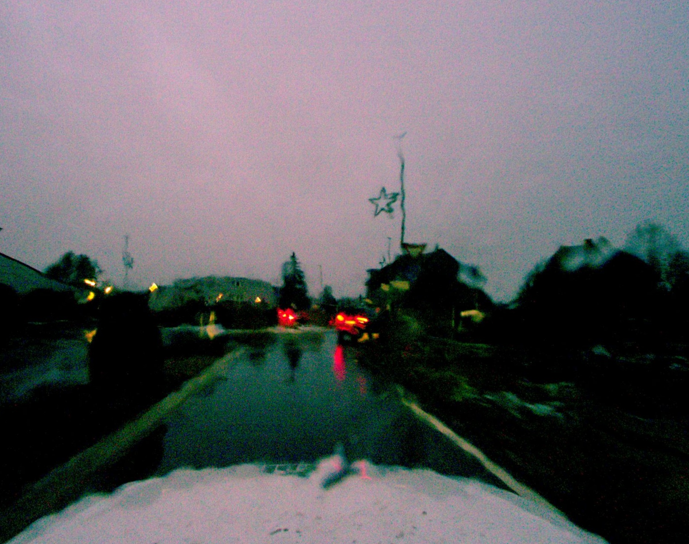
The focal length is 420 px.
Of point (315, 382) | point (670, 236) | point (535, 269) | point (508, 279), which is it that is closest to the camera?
point (315, 382)

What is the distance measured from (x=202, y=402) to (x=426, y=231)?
10.7 meters

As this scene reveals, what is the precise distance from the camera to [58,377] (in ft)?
18.4

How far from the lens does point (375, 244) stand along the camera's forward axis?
1536 centimetres

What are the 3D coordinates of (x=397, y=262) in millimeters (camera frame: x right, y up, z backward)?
(1819, 304, -15324)

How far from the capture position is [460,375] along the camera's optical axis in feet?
28.9

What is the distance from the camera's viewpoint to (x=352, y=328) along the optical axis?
21.1m

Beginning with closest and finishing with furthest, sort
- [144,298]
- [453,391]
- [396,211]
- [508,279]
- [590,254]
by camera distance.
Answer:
[144,298] < [453,391] < [396,211] < [508,279] < [590,254]

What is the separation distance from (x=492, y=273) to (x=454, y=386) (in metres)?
24.5

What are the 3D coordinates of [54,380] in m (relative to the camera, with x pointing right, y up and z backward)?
(-4.27, -1.57, -5.56)

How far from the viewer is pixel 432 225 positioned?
15135 mm

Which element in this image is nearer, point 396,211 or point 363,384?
point 363,384

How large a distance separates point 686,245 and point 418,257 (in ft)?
45.5

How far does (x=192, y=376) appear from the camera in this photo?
826cm

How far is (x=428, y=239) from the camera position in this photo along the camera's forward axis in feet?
49.8

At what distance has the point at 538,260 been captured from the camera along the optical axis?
40342 mm

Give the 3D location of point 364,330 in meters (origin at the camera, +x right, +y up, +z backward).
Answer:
(0.91, -2.93, -21.01)

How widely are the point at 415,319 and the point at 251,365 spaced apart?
69.8ft

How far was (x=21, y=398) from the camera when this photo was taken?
4.11m

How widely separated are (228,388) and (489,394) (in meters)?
4.87

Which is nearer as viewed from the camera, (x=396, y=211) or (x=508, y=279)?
(x=396, y=211)

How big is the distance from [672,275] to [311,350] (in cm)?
2016

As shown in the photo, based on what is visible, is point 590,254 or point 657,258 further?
point 590,254
